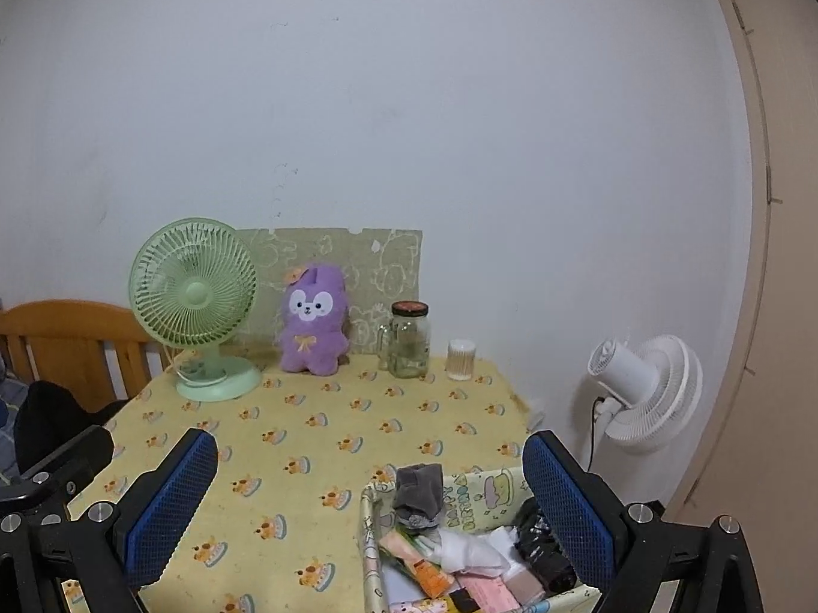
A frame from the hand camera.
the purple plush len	22.4 centimetres
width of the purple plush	11.9 centimetres
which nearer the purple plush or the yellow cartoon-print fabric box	the yellow cartoon-print fabric box
